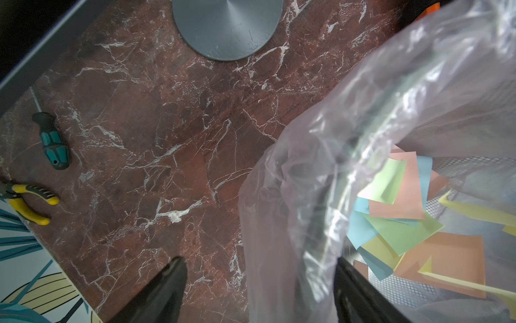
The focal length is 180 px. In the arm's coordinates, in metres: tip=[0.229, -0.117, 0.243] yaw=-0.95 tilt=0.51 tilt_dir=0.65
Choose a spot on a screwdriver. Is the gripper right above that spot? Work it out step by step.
Screwdriver: at (56, 151)
Spot straight below the gripper: (259, 196)
Gap right in the picture ~ -0.353 m
Gap up in the picture ~ 0.074 m
Picture right, in the arm's axes = (cos(yaw), sin(yaw)) = (cos(-0.95), sin(-0.95)) = (0.582, -0.813)
Picture up, in the arm's axes = (-sin(yaw), cos(yaw)) = (0.813, 0.582)
Move = gap right * picture right + gap up * picture up = -0.353 * (0.582, -0.813) + 0.074 * (0.813, 0.582) = (-0.145, 0.330) m
Goal = tip + move = (0.229, -0.117) + (-0.145, 0.330) = (0.084, 0.213) m
Length of the move = sqrt((-0.145)**2 + 0.330**2) = 0.360 m
Lined up (within 0.02 m)? 0.360 >= 0.02, so no
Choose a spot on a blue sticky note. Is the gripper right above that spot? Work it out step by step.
Blue sticky note: at (362, 231)
Spot straight below the gripper: (259, 196)
Gap right in the picture ~ 0.134 m
Gap up in the picture ~ -0.029 m
Picture right, in the arm's axes = (cos(yaw), sin(yaw)) = (cos(-0.95), sin(-0.95)) = (0.582, -0.813)
Picture up, in the arm's axes = (-sin(yaw), cos(yaw)) = (0.813, 0.582)
Move = gap right * picture right + gap up * picture up = 0.134 * (0.582, -0.813) + (-0.029) * (0.813, 0.582) = (0.054, -0.126) m
Goal = tip + move = (0.229, -0.117) + (0.054, -0.126) = (0.283, -0.243) m
Length of the move = sqrt(0.054**2 + (-0.126)**2) = 0.137 m
Lined up (within 0.02 m)? 0.137 >= 0.02, so no
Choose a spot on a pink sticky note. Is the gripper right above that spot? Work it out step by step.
Pink sticky note: at (407, 206)
Spot straight below the gripper: (259, 196)
Gap right in the picture ~ 0.168 m
Gap up in the picture ~ 0.006 m (as if seen from straight overhead; perspective puts the point's pixel below the landing spot)
Picture right, in the arm's axes = (cos(yaw), sin(yaw)) = (cos(-0.95), sin(-0.95)) = (0.582, -0.813)
Picture up, in the arm's axes = (-sin(yaw), cos(yaw)) = (0.813, 0.582)
Move = gap right * picture right + gap up * picture up = 0.168 * (0.582, -0.813) + 0.006 * (0.813, 0.582) = (0.103, -0.133) m
Goal = tip + move = (0.229, -0.117) + (0.103, -0.133) = (0.332, -0.250) m
Length of the move = sqrt(0.103**2 + (-0.133)**2) = 0.168 m
Lined up (within 0.02 m)? 0.168 >= 0.02, so no
